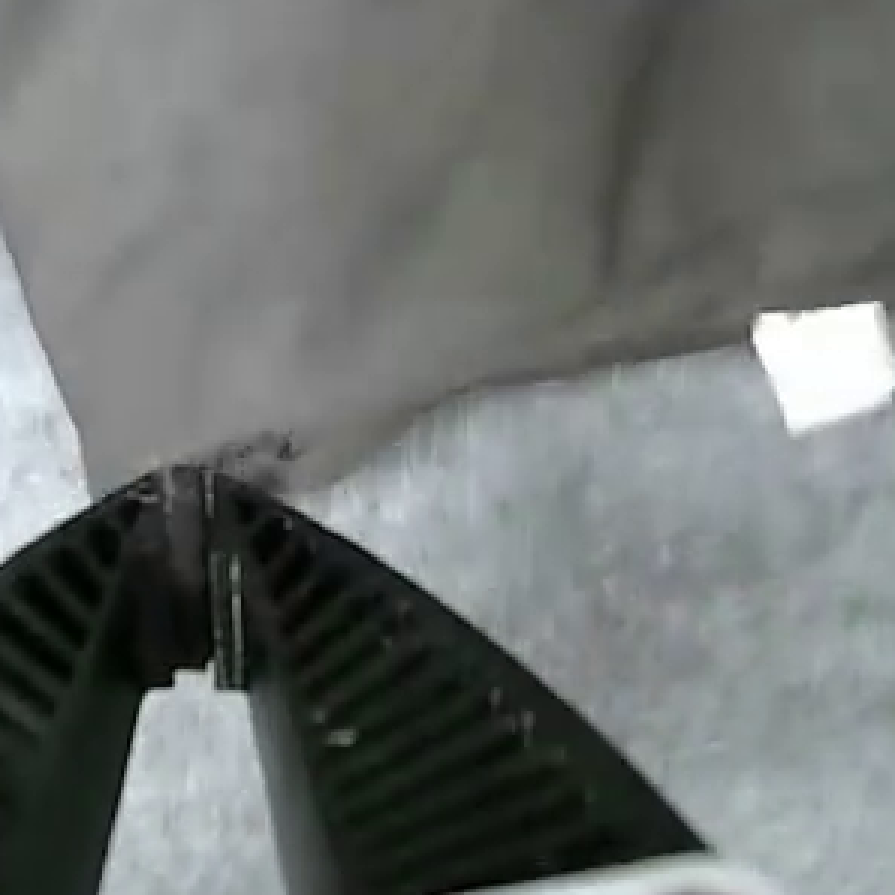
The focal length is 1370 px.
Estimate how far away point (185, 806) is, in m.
0.224
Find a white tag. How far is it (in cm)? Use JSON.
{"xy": [827, 360], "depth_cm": 20.6}
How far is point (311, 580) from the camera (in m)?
0.112
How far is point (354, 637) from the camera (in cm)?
10.5
